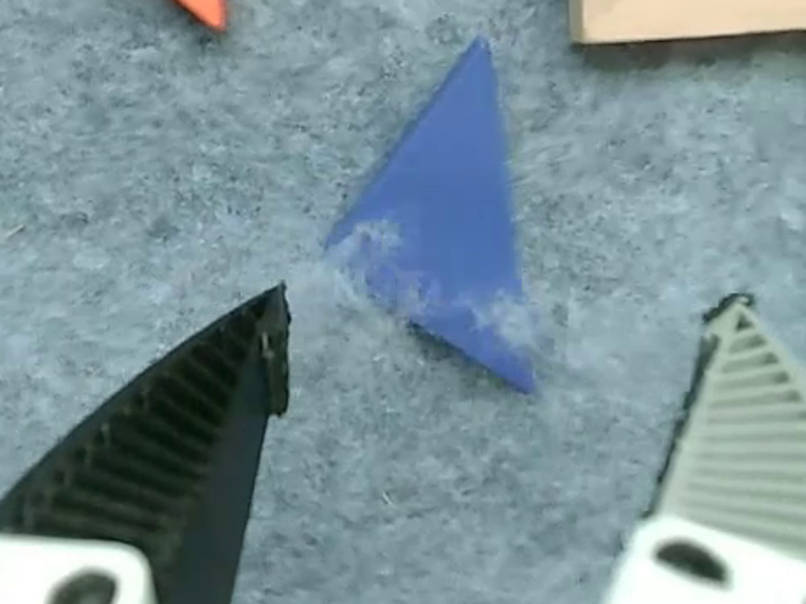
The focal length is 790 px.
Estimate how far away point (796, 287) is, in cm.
14.8
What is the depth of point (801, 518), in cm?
7.9
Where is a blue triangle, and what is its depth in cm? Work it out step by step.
Position in the image: (439, 190)
Edge pixels: (329, 235), (511, 215)
Span in pixels = √((511 − 329)² + (235 − 215)²) = 183 px
True span ≈ 3.2 cm
Depth = focal length × true span / span in pixels = 790 × 3.2 / 183 = 13.8 cm
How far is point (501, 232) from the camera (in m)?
0.140
